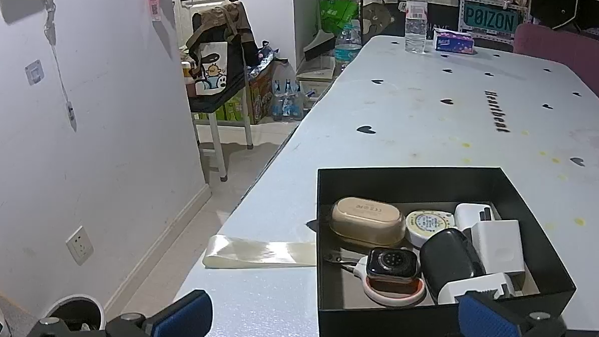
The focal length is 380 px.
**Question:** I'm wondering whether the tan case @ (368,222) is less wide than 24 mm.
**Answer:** No

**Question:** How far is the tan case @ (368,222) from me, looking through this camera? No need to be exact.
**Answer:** 348 mm

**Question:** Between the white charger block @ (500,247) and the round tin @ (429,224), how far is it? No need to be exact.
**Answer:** 79 mm

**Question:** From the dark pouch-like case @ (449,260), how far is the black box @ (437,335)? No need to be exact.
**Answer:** 80 mm

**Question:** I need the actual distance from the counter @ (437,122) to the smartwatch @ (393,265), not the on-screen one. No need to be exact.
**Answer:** 378 mm

